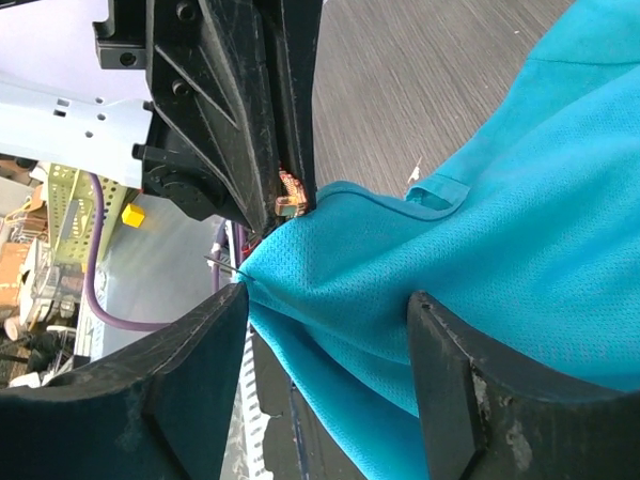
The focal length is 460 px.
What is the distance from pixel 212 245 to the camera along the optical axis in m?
0.581

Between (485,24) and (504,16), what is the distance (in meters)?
0.016

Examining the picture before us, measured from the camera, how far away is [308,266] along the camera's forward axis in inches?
5.48

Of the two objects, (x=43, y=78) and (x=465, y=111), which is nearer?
(x=465, y=111)

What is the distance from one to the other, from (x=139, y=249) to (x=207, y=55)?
25.54 inches

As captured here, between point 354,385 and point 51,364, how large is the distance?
282.7cm

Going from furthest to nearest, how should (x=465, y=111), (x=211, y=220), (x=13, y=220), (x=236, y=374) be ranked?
(x=13, y=220), (x=211, y=220), (x=465, y=111), (x=236, y=374)

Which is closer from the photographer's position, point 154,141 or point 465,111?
point 465,111

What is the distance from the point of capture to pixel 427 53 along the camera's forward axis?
406mm

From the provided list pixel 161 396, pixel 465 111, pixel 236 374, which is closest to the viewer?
pixel 161 396

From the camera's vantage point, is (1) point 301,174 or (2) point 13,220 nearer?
(1) point 301,174

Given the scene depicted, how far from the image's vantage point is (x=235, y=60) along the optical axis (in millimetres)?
139

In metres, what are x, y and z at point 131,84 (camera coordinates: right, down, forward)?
(-0.270, -0.223, 0.672)

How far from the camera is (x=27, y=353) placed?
9.190ft

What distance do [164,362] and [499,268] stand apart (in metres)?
0.122

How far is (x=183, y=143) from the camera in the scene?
0.391 metres

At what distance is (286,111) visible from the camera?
0.485ft

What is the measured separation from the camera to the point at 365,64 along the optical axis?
470mm

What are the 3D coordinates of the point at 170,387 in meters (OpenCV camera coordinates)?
(-0.026, 0.026, 0.081)

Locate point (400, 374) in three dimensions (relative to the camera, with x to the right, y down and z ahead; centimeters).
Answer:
(2.8, 4.6, 15.7)

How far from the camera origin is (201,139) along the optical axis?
175 millimetres

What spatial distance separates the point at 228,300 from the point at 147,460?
0.060 meters

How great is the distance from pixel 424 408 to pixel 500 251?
0.227 ft
